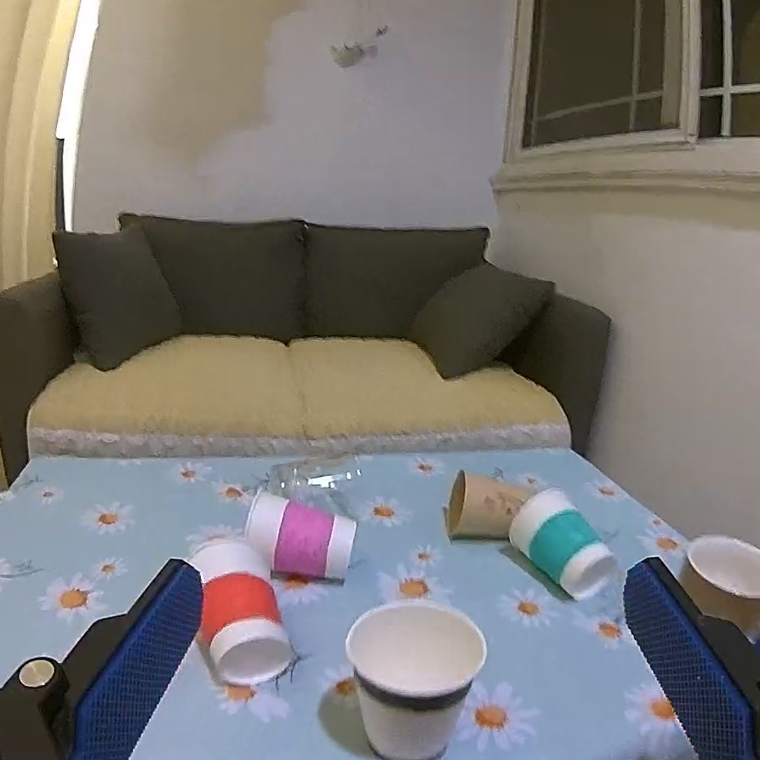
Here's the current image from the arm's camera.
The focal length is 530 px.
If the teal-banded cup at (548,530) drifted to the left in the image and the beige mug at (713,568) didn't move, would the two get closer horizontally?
no
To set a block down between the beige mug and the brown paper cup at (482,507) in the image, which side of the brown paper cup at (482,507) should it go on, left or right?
right
